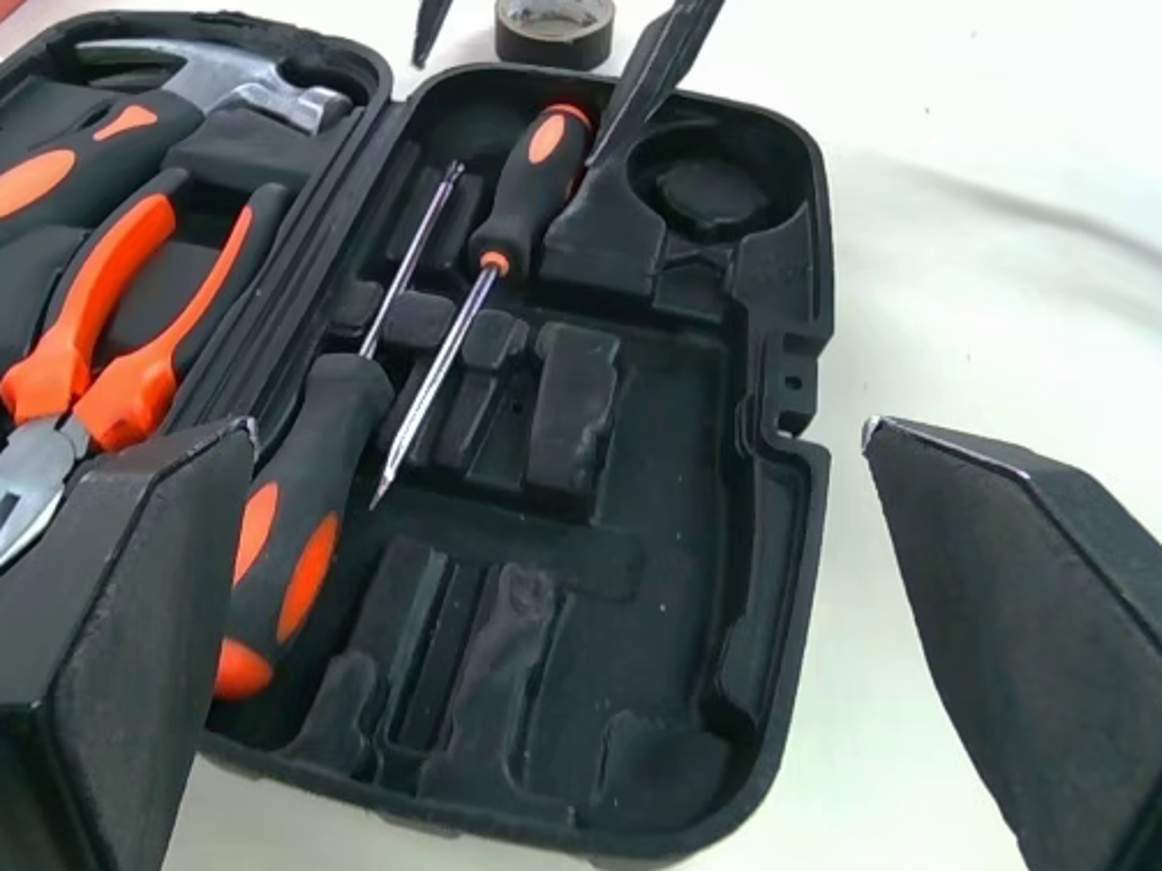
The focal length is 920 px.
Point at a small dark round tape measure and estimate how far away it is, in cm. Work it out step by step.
Position in the image: (553, 19)
Edges: (498, 17), (611, 27)
Span in the image = √((611 - 498)² + (27 - 17)²) = 113 px
True span ≈ 4.6 cm
Distance from the camera = focal length × true span / span in the image = 920 × 4.6 / 113 = 37.5 cm
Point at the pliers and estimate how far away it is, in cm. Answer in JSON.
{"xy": [65, 410], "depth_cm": 22.8}
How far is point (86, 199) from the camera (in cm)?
27.7
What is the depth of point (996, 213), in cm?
30.8
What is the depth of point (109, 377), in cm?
23.1
